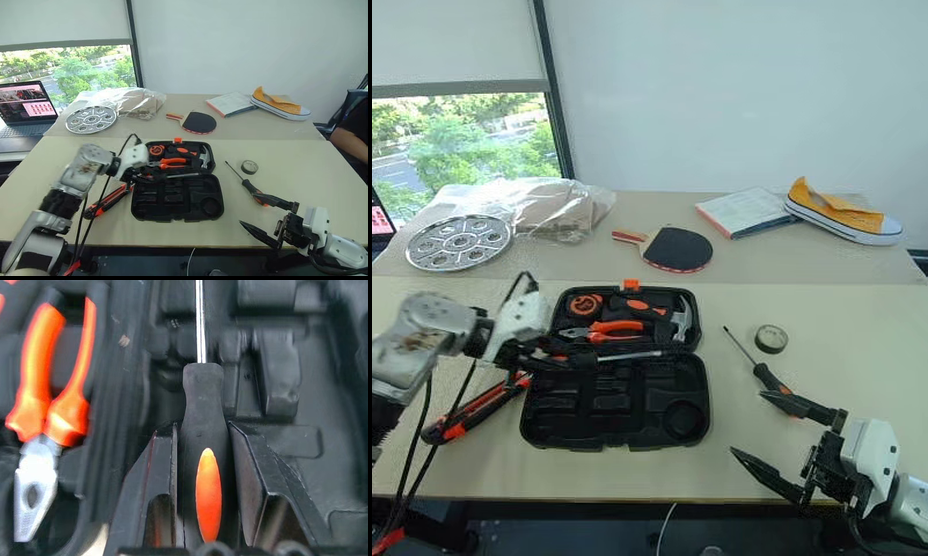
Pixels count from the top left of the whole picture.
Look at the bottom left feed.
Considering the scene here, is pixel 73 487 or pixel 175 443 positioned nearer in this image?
pixel 175 443

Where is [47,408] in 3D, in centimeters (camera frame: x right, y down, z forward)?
(-7.5, -0.6, 12.3)

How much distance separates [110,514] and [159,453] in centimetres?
5.3

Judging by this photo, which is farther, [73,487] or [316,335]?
[316,335]

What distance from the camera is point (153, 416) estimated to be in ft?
0.41

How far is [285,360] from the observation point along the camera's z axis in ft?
0.40

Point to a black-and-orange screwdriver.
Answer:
[202,423]

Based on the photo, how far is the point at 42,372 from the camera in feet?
0.43

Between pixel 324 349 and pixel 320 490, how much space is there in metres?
0.08

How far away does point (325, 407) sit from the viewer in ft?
0.42

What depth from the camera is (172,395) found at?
129 mm

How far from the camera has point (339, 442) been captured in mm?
123

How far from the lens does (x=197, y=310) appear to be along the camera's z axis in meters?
0.14

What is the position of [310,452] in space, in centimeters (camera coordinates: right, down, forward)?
(6.9, 1.9, 12.3)

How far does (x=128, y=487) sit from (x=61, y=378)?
3.96 inches

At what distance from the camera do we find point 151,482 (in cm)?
6.1

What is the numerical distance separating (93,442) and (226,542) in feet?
0.25

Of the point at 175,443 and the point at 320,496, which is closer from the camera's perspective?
the point at 175,443
